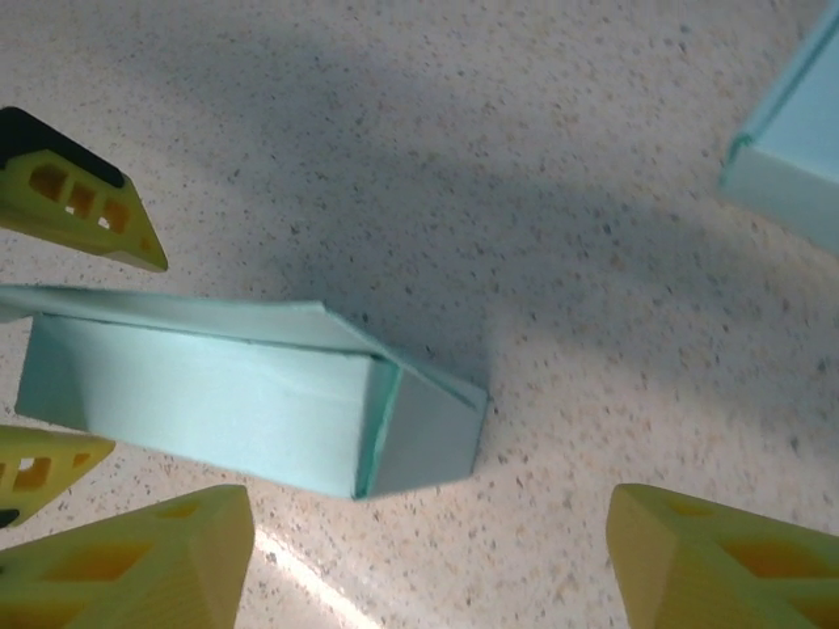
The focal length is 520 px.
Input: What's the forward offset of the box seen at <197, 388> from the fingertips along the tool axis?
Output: 6.4 cm
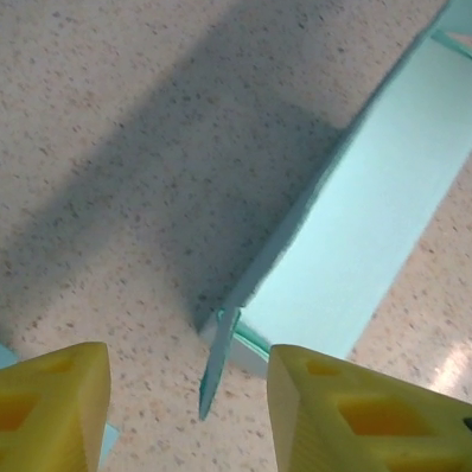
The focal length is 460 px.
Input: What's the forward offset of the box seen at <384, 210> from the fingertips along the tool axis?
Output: 8.1 cm
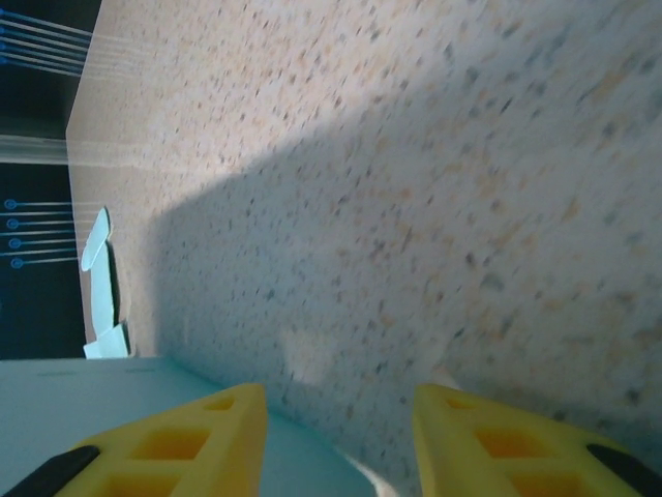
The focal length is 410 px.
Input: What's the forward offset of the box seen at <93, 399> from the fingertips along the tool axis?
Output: 7.5 cm
